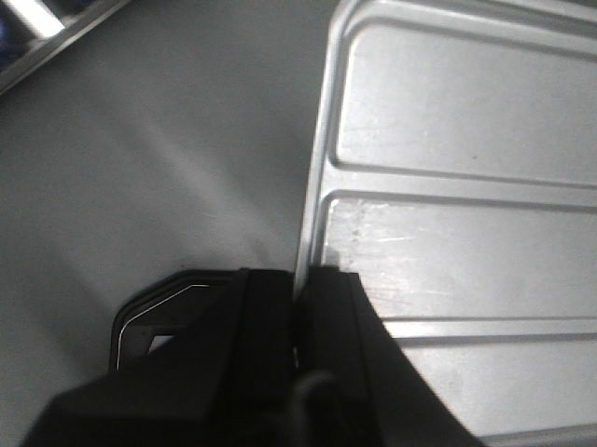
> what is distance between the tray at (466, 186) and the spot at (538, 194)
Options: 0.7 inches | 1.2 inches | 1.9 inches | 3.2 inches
1.2 inches
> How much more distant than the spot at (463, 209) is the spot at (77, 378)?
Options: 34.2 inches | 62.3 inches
34.2 inches
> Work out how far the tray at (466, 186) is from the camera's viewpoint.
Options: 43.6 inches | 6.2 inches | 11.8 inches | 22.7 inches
6.2 inches
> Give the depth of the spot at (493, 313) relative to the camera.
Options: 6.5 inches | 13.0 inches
6.5 inches
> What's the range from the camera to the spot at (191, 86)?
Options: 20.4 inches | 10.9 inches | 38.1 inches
38.1 inches
